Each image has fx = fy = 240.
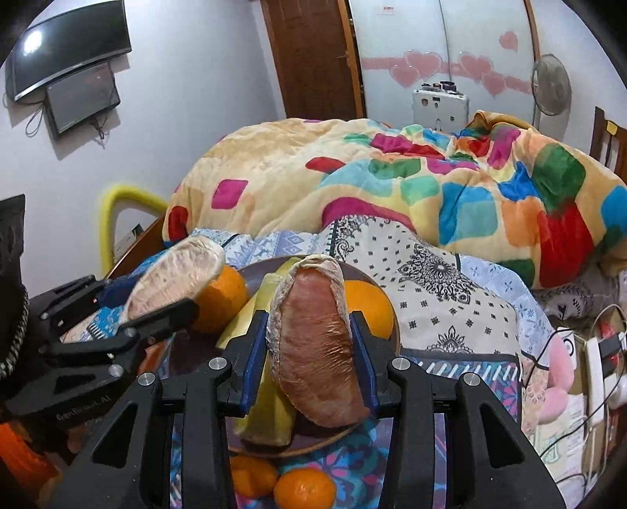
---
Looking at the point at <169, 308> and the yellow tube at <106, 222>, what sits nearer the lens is the point at <169, 308>.
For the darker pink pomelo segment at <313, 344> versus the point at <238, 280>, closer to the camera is the darker pink pomelo segment at <313, 344>.
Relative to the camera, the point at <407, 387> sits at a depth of 62 mm.
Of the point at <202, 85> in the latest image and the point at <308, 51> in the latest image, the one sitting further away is the point at <308, 51> in the latest image.
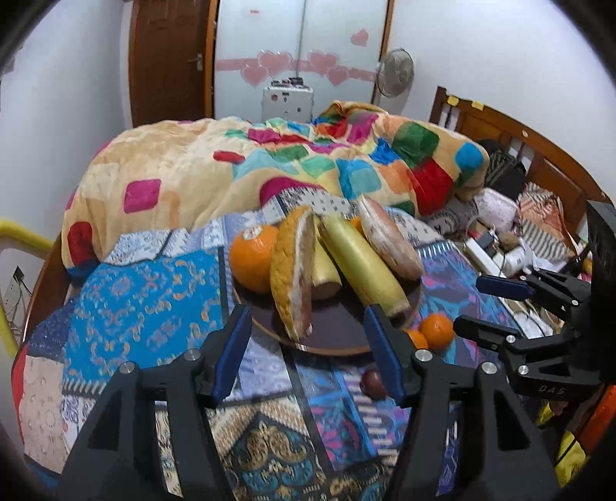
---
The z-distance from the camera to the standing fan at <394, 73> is 1288 mm.
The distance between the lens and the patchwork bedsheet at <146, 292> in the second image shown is 211 mm.
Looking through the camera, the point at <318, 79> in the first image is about 1971 mm away.
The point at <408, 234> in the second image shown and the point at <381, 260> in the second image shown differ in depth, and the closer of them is the point at <381, 260> in the second image shown.
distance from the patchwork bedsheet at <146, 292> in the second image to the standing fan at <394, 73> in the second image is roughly 1882 mm
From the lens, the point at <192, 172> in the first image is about 638 mm away.
